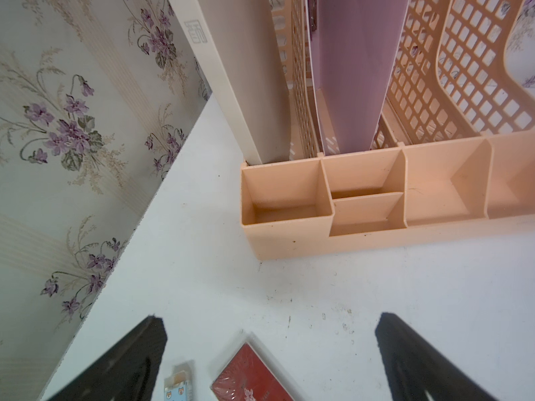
### whats the distance gripper tips -> the red box at pixel <250, 378>
In centimeters, please.
15.5 cm, roughly.

### whats the distance gripper tips -> the small blue packet at pixel <178, 381>
In centimeters, please.
19.8 cm, roughly.

